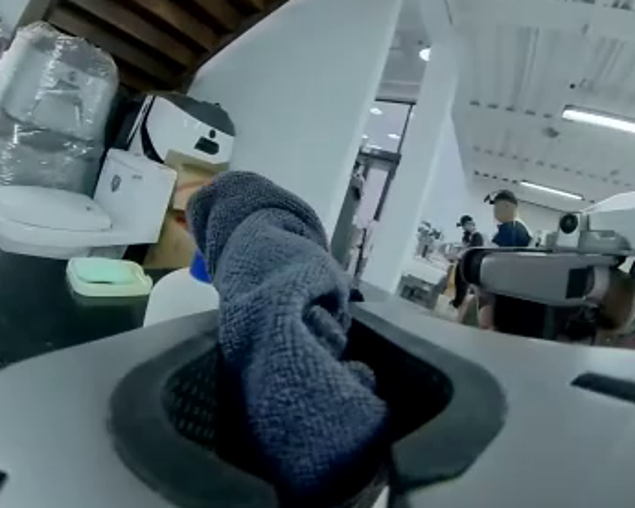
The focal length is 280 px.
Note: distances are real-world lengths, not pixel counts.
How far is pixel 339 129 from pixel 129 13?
5.593 feet

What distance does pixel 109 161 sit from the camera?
0.965m

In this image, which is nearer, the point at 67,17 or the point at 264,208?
the point at 264,208

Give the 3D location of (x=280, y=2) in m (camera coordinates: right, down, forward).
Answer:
(-0.227, -1.608, 1.304)

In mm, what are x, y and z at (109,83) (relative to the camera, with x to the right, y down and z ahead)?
(-962, -715, 902)

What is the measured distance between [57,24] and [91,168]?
126.7cm

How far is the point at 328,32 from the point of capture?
1.287 metres

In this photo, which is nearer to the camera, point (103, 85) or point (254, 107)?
point (103, 85)

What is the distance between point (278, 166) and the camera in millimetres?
1458

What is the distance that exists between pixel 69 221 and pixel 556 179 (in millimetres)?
5320

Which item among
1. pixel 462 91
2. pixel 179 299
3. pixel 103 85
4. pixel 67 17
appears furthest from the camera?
pixel 462 91

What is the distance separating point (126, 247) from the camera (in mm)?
1110

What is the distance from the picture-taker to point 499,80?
2179 mm

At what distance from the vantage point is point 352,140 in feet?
4.200

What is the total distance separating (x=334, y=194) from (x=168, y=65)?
1.843 meters

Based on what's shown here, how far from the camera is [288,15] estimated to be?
1.408 meters

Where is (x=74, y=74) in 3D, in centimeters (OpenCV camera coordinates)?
(-101.8, -66.6, 73.7)

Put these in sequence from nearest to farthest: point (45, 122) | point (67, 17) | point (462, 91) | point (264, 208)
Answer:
point (264, 208) < point (45, 122) < point (67, 17) < point (462, 91)

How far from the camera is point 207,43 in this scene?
5.066 ft

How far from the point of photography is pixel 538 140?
9.762 feet

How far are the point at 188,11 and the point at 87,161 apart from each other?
1.309 meters

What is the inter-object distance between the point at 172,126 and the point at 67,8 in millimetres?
1328

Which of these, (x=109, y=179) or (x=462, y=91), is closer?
(x=109, y=179)
